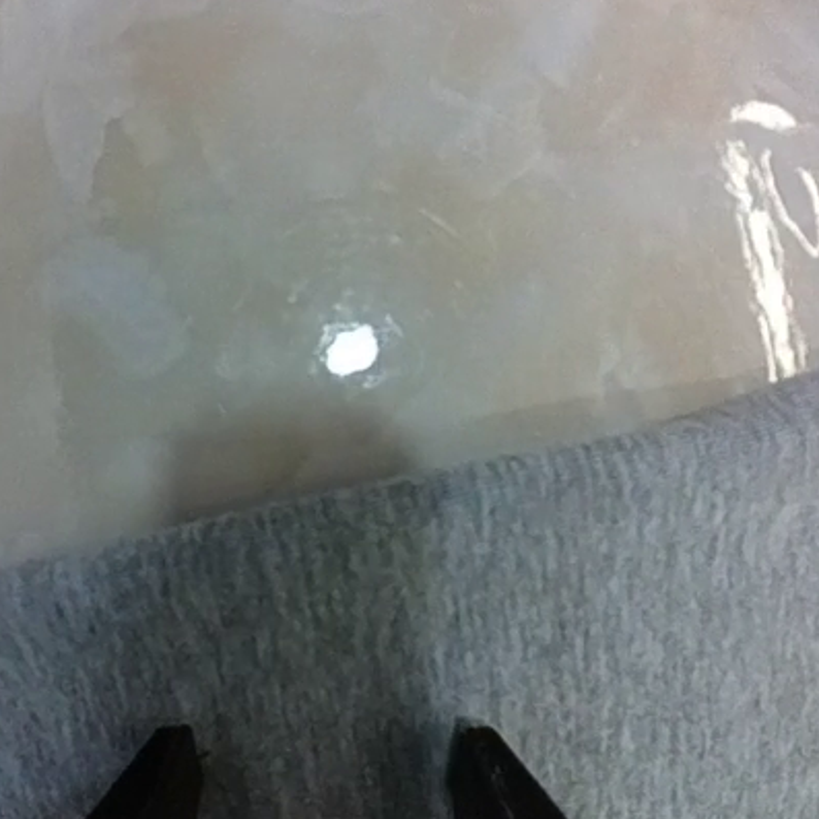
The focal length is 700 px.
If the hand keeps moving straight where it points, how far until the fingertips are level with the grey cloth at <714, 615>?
0.4 inches.
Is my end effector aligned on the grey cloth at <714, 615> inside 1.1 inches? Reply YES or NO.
NO.
